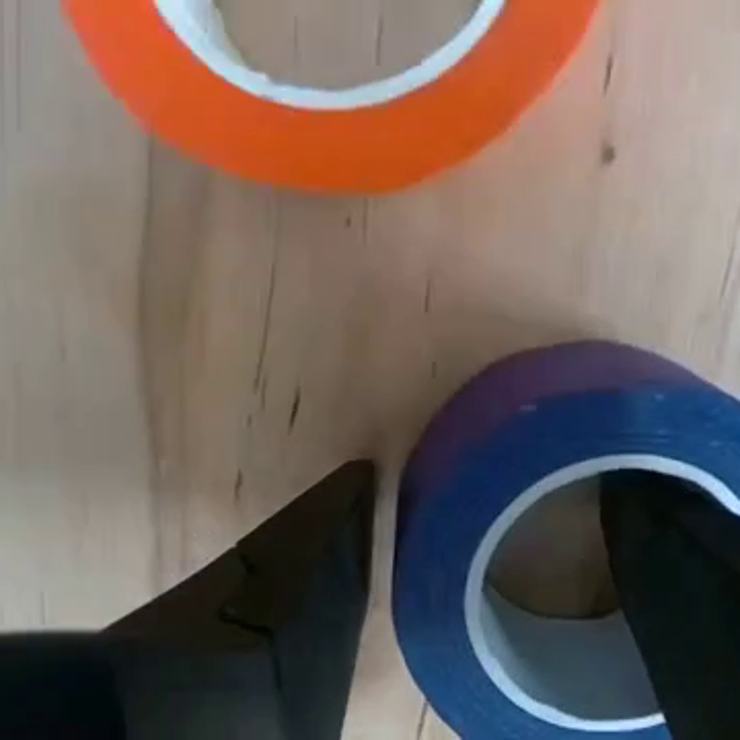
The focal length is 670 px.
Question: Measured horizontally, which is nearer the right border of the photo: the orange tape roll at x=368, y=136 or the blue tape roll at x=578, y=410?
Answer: the blue tape roll

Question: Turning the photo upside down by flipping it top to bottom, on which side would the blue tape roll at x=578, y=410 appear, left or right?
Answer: right

